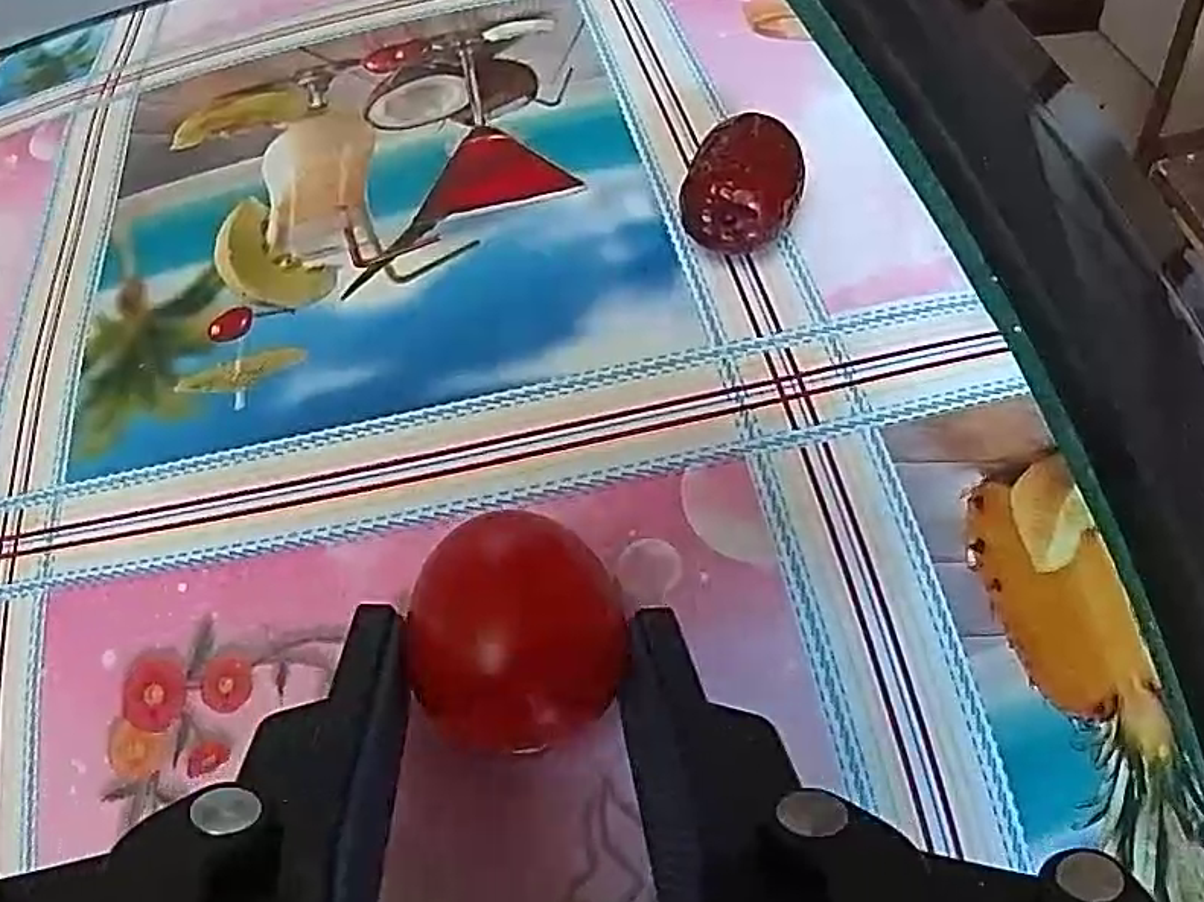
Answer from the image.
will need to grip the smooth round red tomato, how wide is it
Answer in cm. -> 2.8
